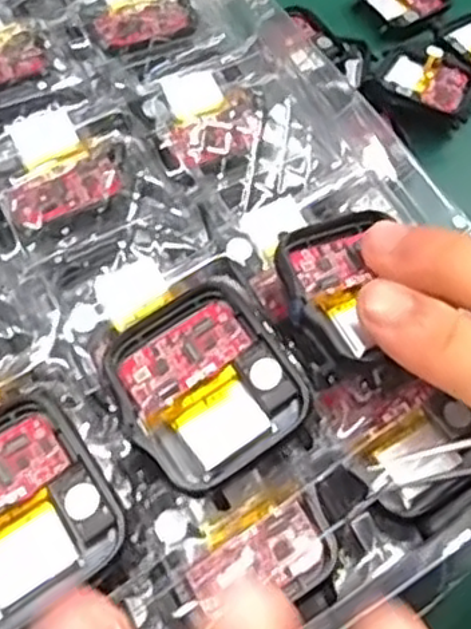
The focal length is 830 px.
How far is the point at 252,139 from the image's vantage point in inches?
9.17

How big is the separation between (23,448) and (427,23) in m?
0.306

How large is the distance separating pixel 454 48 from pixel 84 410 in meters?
0.272

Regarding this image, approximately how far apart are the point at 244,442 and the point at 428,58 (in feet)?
0.808

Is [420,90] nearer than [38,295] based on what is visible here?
No

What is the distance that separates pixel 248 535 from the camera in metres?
0.201

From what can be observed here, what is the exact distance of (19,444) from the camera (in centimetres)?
19.4

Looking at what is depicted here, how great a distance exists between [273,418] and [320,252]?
0.153 feet

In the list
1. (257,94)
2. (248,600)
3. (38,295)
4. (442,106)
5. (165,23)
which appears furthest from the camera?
(442,106)

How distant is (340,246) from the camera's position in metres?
0.219

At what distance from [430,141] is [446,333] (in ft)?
0.654

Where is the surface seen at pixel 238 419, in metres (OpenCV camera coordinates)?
(0.001, 0.023, 0.196)

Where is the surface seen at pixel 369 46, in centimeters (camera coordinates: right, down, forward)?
(6.4, -12.8, 38.1)

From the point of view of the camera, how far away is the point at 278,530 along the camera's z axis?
20.1 cm

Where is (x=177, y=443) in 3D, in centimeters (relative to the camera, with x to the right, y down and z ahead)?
(-1.3, 2.8, 19.4)

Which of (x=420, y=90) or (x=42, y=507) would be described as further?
(x=420, y=90)

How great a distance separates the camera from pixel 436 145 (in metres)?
0.365

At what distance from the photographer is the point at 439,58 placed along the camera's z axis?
370mm

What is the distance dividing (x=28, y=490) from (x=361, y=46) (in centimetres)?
27.3

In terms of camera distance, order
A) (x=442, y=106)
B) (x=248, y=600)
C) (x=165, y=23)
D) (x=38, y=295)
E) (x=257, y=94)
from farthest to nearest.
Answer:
(x=442, y=106) > (x=165, y=23) > (x=257, y=94) > (x=38, y=295) > (x=248, y=600)

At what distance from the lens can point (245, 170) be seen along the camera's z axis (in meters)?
0.231

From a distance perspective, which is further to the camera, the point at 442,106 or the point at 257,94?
the point at 442,106

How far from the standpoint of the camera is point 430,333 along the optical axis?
0.189 meters
